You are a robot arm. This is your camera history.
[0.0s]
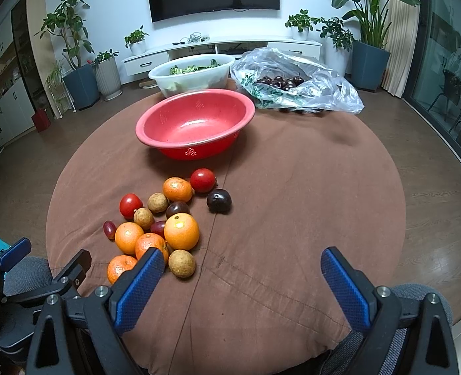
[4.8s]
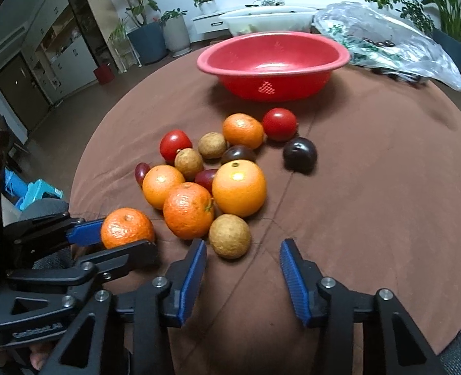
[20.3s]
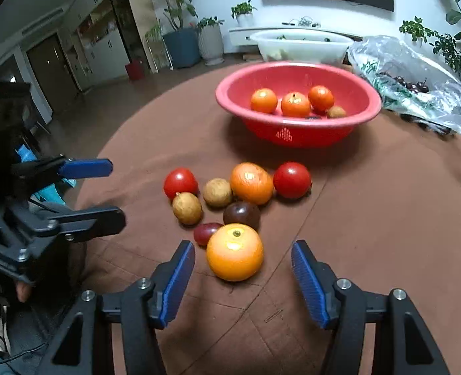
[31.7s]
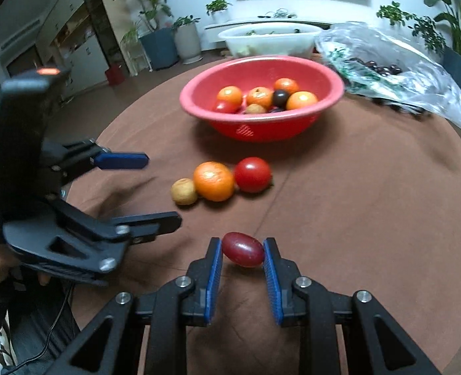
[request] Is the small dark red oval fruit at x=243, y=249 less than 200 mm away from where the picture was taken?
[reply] Yes
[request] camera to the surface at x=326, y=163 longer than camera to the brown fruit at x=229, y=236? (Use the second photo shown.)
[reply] Yes
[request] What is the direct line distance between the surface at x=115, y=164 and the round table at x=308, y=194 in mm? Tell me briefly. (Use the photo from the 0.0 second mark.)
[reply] The distance is about 325 mm.
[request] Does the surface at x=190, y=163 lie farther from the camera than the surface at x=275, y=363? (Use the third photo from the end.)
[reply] Yes
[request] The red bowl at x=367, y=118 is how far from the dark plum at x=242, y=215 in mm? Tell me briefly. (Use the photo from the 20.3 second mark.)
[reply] roughly 138 mm
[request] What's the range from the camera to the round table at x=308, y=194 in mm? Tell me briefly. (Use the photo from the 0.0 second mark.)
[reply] The round table at x=308, y=194 sits about 250 mm away.
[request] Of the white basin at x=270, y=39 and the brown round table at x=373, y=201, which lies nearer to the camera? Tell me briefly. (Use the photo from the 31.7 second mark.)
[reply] Should be the brown round table.
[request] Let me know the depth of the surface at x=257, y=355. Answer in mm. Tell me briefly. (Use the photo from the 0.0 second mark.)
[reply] Its depth is about 132 mm.
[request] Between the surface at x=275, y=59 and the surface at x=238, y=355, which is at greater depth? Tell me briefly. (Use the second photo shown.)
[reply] the surface at x=275, y=59
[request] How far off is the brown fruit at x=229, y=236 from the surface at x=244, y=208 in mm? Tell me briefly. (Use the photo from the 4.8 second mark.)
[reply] It comes to 22 mm.
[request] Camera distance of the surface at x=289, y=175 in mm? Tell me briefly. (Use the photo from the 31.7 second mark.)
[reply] Around 187 mm.
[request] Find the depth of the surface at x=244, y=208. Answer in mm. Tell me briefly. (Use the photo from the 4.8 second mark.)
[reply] Approximately 129 mm.
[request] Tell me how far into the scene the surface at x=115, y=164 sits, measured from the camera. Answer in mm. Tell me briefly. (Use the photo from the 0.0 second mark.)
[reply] The surface at x=115, y=164 sits about 328 mm away.
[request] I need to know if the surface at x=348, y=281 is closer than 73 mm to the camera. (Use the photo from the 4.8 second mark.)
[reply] No
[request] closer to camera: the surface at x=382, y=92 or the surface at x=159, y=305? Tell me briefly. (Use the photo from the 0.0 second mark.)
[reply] The surface at x=159, y=305, I think.
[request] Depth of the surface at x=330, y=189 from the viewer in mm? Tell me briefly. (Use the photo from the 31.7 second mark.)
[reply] It's 168 mm away.
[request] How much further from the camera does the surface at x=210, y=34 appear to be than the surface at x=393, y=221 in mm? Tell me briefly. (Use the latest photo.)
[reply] I'd say 1525 mm.
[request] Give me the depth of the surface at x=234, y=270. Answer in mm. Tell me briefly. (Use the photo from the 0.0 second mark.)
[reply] Depth: 192 mm.
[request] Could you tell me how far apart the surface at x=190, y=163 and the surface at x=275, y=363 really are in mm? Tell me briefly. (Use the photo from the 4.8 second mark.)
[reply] Roughly 160 mm.
